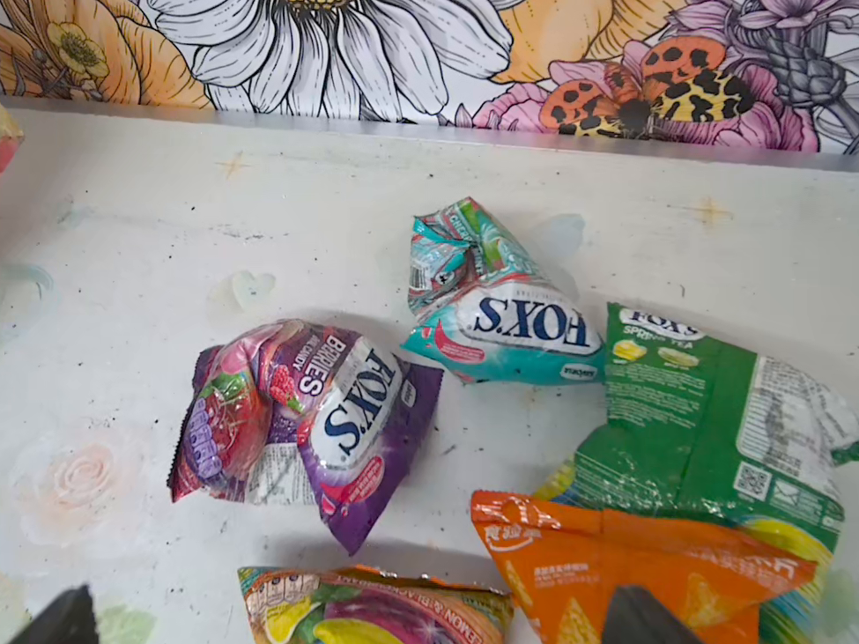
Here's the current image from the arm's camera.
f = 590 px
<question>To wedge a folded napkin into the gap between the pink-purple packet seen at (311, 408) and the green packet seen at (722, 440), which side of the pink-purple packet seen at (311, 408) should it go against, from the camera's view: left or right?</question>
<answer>right</answer>
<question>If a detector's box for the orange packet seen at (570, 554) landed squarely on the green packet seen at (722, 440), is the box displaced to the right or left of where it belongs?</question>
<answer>right</answer>
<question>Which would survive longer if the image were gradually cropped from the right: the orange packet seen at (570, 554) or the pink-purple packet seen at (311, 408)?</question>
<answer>the pink-purple packet</answer>
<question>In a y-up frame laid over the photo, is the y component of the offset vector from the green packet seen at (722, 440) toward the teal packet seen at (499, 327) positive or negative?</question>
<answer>positive</answer>
